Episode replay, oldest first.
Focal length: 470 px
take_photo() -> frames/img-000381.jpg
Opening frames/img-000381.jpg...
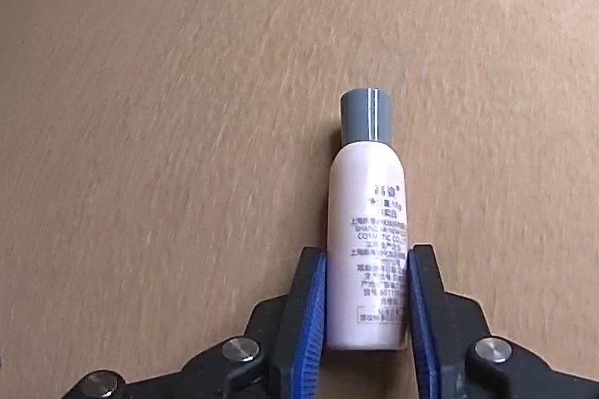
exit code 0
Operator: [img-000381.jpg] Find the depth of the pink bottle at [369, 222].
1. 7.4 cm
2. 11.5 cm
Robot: 2
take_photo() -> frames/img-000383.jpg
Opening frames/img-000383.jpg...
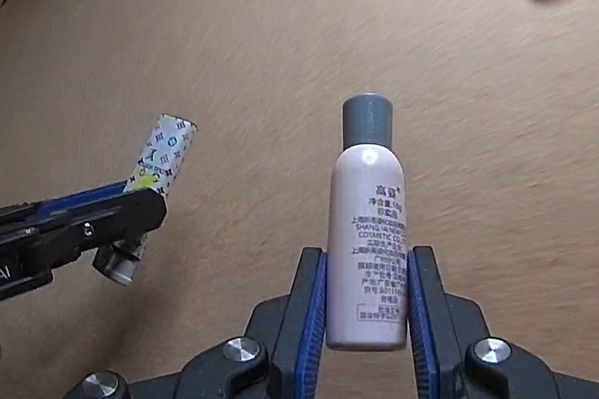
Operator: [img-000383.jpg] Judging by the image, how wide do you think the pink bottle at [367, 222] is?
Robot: 1.9 cm
